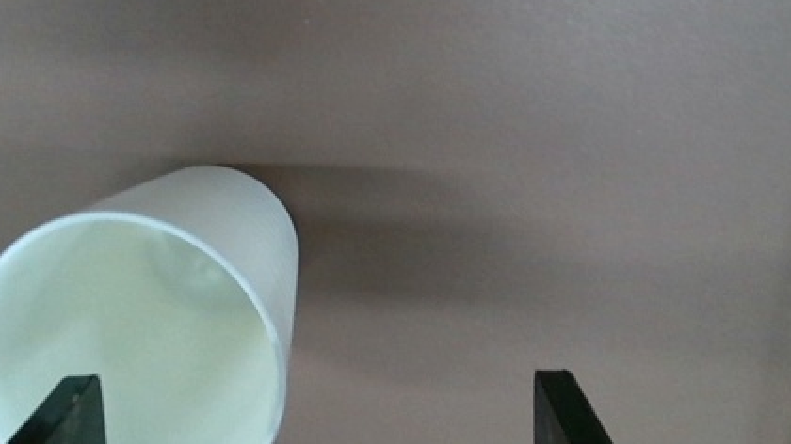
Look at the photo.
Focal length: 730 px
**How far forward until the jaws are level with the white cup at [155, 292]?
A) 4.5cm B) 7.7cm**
B

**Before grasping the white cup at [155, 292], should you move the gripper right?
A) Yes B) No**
B

